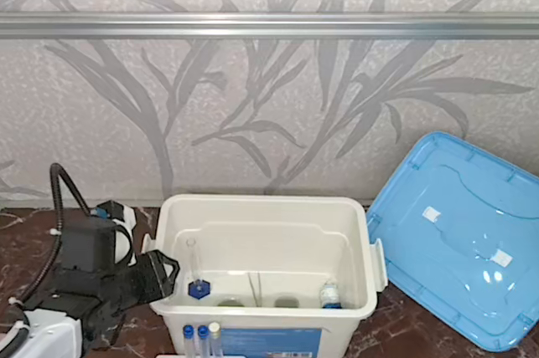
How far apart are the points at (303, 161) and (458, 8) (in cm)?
38.8
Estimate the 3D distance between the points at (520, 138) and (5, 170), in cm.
100.6
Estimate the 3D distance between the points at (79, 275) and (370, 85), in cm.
64.5
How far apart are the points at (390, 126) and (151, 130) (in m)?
0.449
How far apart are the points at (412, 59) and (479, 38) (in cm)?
11.2
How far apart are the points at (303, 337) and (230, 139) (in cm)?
43.8
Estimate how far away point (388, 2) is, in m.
0.972
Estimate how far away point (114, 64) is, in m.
1.047
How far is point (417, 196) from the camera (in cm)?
103.2
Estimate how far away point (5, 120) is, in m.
1.133
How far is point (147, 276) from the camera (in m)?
0.827
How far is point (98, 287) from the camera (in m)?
0.717
